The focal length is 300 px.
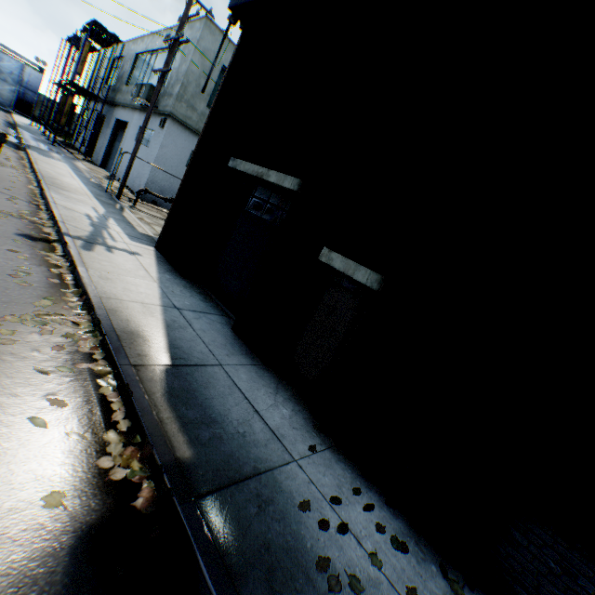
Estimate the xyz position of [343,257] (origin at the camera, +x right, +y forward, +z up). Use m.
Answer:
(0.72, 4.67, 0.62)

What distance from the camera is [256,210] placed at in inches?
281

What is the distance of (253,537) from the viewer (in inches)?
95.9

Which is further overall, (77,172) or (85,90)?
(85,90)

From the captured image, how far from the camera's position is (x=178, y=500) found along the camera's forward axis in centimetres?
242

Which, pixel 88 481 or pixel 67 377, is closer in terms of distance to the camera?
pixel 88 481

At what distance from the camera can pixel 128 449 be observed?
282 cm

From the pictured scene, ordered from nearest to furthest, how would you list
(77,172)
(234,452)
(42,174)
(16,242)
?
(234,452) < (16,242) < (42,174) < (77,172)

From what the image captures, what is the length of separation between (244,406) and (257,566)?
73.8 inches

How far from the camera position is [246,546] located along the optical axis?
7.71 feet

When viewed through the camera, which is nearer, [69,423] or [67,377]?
[69,423]

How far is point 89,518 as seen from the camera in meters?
2.20

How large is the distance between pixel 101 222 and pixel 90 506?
29.2ft

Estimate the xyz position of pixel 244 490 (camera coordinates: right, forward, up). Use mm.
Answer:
(-496, 2809, -1821)

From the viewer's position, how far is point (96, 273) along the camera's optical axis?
18.3 feet

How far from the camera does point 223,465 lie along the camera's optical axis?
2.96 m

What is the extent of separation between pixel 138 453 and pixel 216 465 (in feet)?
2.39

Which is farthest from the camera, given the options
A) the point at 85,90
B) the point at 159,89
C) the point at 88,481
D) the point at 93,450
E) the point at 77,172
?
the point at 85,90

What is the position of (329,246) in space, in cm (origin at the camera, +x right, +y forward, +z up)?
(53, 494, 84)

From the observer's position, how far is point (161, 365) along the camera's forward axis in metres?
3.95

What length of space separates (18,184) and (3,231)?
16.5ft

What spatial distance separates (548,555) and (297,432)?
2.79 m

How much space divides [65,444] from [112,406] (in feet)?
1.95
